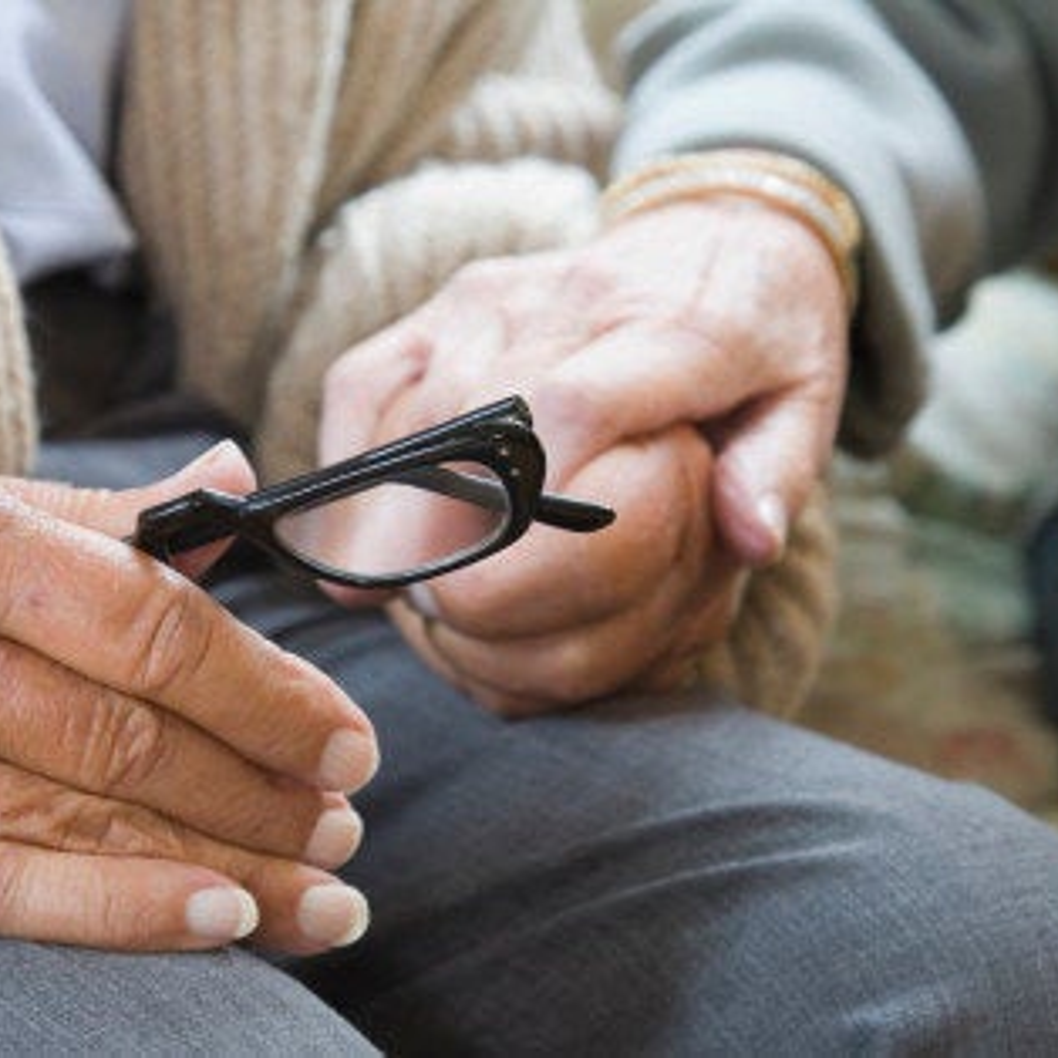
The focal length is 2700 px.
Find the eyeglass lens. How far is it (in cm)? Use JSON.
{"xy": [402, 520], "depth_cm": 63.1}
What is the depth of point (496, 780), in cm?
66.1
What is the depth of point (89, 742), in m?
0.554
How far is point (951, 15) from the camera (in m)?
0.855
